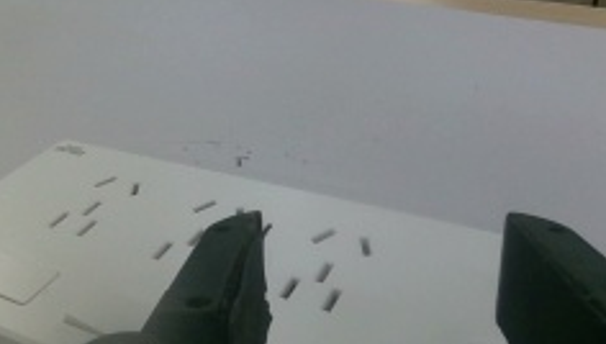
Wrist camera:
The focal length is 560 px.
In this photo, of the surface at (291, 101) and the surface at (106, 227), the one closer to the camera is the surface at (106, 227).
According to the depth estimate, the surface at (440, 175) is 23.2 centimetres from the camera.
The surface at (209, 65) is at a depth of 35.1 centimetres.
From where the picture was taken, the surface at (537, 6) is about 43.9 centimetres away.
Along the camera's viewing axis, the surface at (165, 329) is 7.3 centimetres out.
